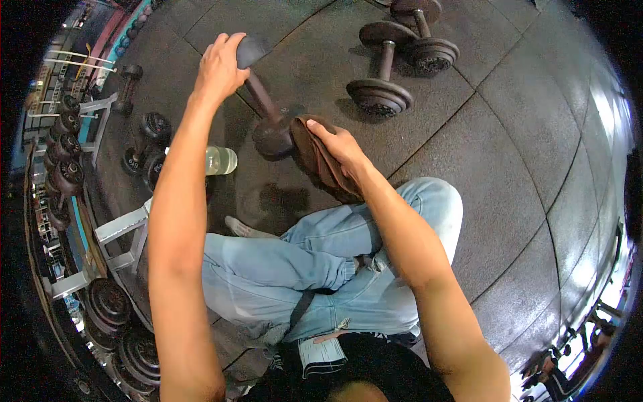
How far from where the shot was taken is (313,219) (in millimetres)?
488

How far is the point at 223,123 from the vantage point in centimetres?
50.4

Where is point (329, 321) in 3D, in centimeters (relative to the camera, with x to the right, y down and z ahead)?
(0.9, 25.7, 38.6)

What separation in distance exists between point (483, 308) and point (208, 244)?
33.53 inches

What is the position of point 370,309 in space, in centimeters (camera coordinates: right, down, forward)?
(9.4, 22.6, 38.0)

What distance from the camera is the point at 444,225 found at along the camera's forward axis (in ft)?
1.089

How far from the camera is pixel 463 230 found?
1.522 feet

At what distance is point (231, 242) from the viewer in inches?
16.19

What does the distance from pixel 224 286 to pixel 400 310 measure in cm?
37.1

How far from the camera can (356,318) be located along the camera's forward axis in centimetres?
37.5

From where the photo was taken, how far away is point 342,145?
345mm

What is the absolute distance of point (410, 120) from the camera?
0.443 metres

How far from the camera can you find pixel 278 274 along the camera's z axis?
41.7cm

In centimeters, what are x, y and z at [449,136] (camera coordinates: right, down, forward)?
(31.3, -16.2, 43.2)

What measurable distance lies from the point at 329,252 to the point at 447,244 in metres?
0.258
